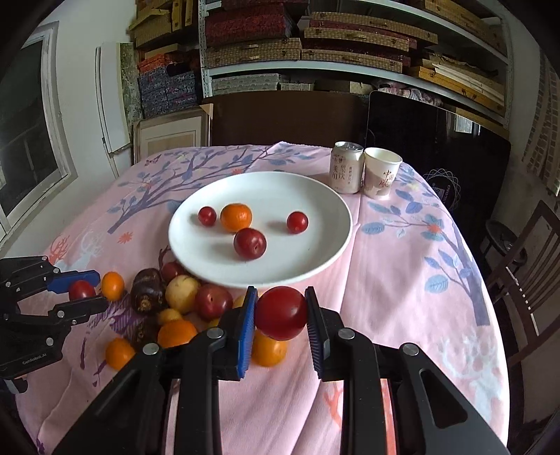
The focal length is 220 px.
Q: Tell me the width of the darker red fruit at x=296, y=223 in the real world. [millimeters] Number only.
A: 29
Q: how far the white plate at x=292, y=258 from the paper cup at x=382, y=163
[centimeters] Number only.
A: 22.5
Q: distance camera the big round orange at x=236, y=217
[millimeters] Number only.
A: 281
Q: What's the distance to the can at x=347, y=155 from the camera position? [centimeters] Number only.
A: 34.6
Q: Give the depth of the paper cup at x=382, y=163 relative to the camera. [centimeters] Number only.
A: 32.3
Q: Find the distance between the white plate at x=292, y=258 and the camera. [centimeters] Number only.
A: 26.8
